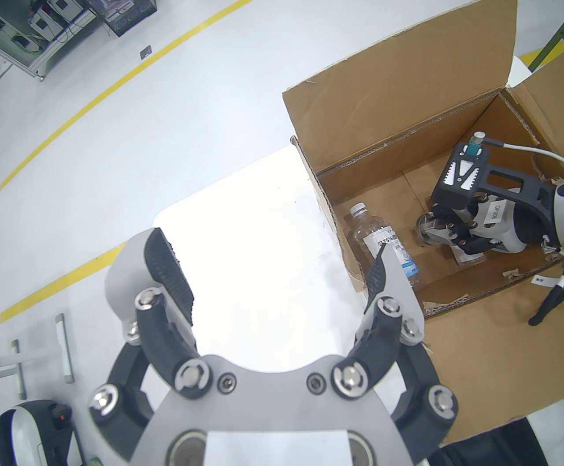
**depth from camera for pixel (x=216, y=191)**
about 54.8 centimeters

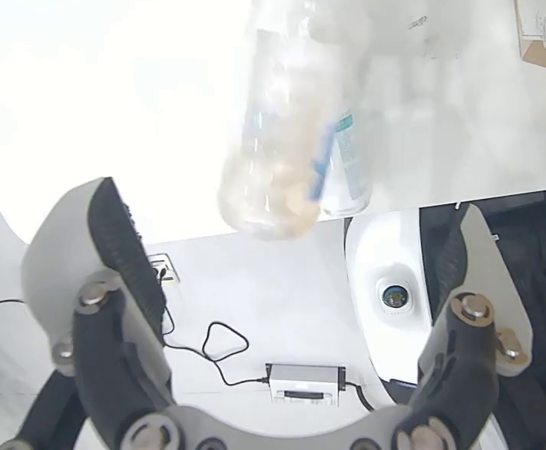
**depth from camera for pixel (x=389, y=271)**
about 66.6 centimeters

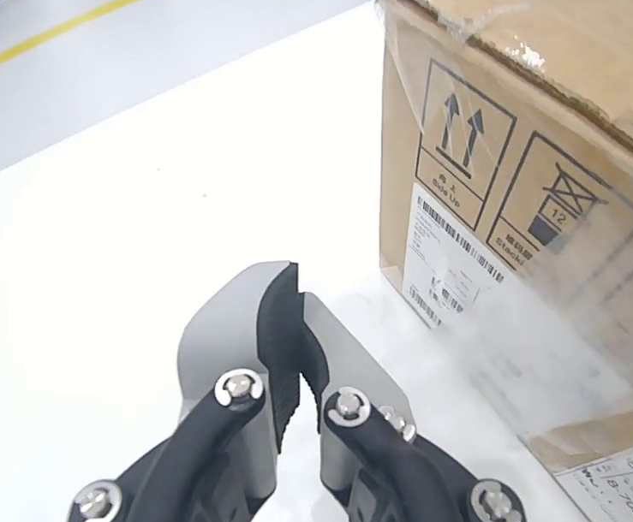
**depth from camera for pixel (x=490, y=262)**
about 15.1 centimeters

